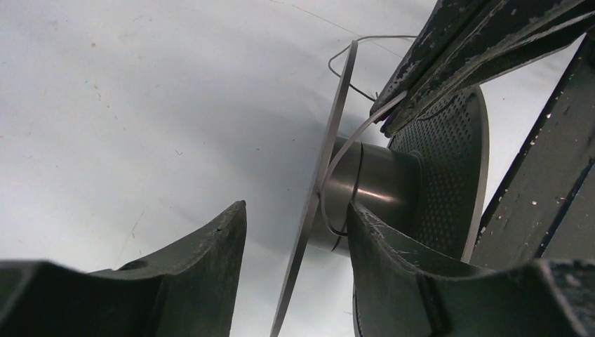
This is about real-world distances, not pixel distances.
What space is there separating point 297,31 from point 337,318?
11.95 inches

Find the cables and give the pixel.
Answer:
[343,151]

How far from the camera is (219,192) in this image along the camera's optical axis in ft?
1.048

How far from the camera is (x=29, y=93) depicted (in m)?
0.331

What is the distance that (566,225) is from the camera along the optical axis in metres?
0.300

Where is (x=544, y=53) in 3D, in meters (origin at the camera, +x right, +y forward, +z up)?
(0.093, 0.114, 0.044)

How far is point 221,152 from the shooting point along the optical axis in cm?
32.1

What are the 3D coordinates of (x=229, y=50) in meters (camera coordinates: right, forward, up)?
(-0.075, 0.323, 0.127)

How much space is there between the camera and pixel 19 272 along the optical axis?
0.033 metres

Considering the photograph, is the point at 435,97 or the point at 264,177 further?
the point at 264,177

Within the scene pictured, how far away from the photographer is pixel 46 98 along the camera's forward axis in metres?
0.330

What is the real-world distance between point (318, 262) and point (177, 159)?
0.606 ft

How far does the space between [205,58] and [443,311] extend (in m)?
0.332

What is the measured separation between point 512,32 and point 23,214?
44.4cm

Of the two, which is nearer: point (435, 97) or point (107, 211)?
point (435, 97)

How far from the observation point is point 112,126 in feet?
1.069

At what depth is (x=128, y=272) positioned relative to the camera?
0.198 ft
